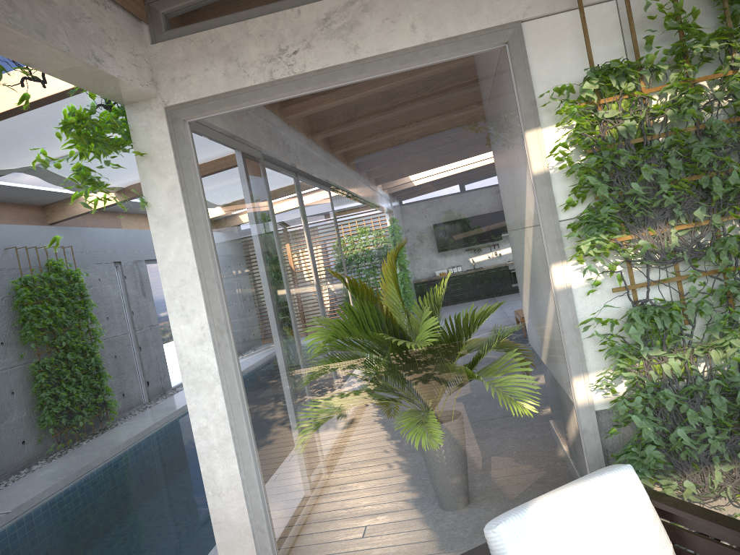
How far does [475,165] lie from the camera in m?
3.15

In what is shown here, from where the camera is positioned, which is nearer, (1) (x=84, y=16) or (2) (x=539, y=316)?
(1) (x=84, y=16)

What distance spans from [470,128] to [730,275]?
1.35 metres

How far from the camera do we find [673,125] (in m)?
3.00

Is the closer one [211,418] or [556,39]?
[556,39]

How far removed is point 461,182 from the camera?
3.16 meters

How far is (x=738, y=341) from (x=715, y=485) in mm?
663

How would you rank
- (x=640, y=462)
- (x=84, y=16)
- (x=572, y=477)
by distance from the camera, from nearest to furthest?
(x=84, y=16) → (x=640, y=462) → (x=572, y=477)

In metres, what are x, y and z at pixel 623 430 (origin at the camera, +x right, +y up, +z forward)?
(1.25, -0.76, 3.17)

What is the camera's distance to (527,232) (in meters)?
3.13

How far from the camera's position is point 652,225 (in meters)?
2.90

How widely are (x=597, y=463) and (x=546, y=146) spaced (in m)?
1.55

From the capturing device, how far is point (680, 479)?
294 cm

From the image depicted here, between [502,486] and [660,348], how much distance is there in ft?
3.36

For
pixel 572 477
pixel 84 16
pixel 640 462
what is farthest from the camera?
pixel 572 477

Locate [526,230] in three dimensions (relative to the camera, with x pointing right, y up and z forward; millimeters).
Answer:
(765, 228, 3134)

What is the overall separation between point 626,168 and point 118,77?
2335 millimetres

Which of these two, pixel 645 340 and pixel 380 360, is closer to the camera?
pixel 645 340

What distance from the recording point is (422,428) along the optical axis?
3.25 metres

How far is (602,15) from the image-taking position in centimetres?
301

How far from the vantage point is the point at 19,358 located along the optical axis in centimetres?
807

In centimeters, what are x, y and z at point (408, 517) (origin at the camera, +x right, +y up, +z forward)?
(20, -123, 329)

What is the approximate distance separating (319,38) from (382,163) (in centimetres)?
68
